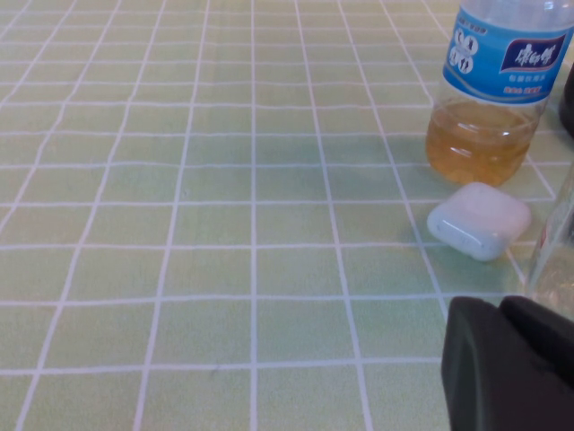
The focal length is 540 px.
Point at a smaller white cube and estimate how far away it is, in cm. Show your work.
Position in the image: (481, 219)
Opposite edges: (446, 201), (514, 240)
Apparent size = √((514 − 446)² + (240 − 201)²) = 78 px
True size ≈ 4.2 cm
Distance = focal length × true size ÷ apparent size = 540 × 4.2 ÷ 78 = 29.1 cm
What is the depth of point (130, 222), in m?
0.322
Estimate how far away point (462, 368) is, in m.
0.100
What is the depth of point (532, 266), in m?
0.292
